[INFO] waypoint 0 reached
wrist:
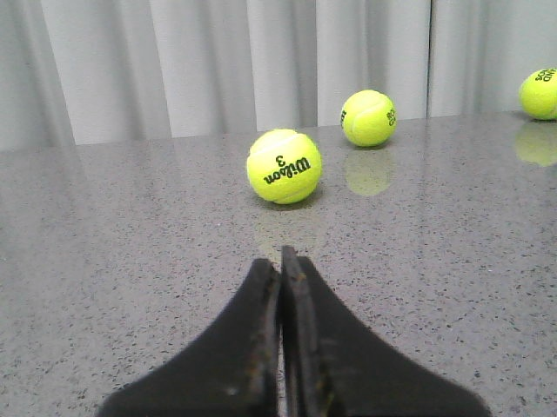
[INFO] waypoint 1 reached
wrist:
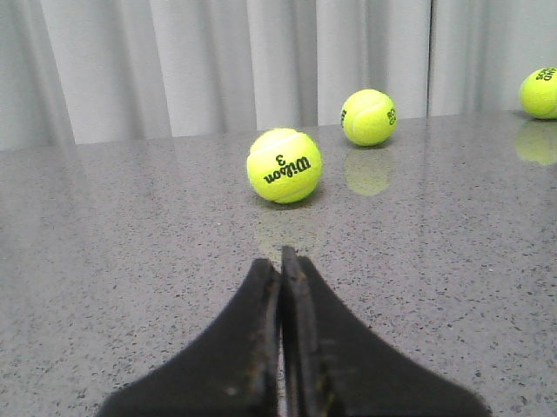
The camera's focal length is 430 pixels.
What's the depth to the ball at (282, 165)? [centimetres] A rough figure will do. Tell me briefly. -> Around 37 centimetres.
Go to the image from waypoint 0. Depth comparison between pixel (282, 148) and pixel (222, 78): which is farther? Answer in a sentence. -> It would be pixel (222, 78).
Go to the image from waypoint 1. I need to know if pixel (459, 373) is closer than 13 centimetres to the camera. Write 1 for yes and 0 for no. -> 0
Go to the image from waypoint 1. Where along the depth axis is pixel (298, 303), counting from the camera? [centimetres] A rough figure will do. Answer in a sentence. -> Its depth is about 9 centimetres.
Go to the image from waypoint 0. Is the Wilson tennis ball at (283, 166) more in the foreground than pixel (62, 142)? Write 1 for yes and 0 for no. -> 1
